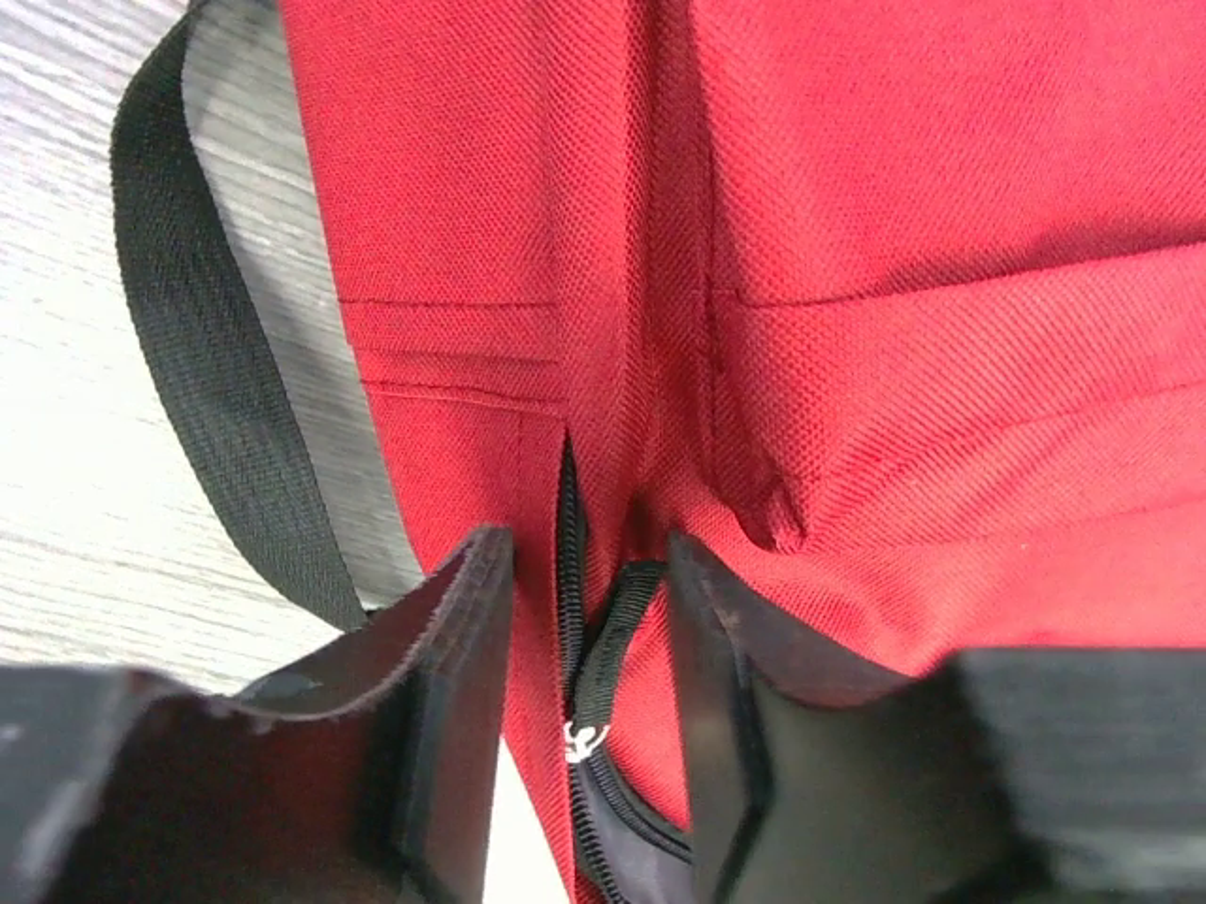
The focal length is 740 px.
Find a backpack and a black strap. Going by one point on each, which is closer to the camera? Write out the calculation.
Backpack: at (794, 309), depth ≈ 10.0 cm
Black strap: at (215, 375), depth ≈ 17.1 cm
Depths: 10.0 < 17.1
Closer to the camera: backpack
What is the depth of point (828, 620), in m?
0.158
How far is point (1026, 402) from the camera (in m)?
0.113
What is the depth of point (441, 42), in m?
0.123
